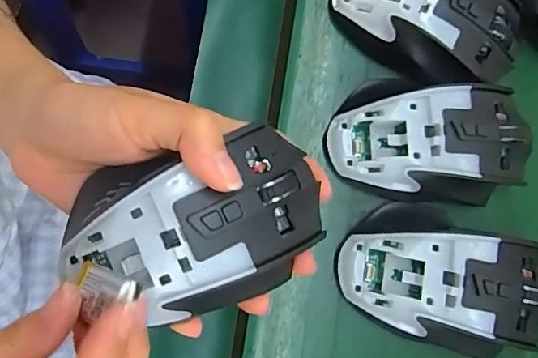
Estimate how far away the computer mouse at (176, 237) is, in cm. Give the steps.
Endpoints: (60, 269), (320, 190)
True size ~ 11.2 cm
Apparent size = sqrt((320 - 60)**2 + (269 - 190)**2) = 272 px
Focal length ~ 490 px
Distance from the camera = focal length * true size / apparent size = 490 * 11.2 / 272 = 20.2 cm
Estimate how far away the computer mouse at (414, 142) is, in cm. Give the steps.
Endpoints: (322, 136), (531, 149)
True size ~ 12.3 cm
Apparent size = sqrt((531 - 322)**2 + (149 - 136)**2) = 209 px
Distance from the camera = focal length * true size / apparent size = 490 * 12.3 / 209 = 28.8 cm
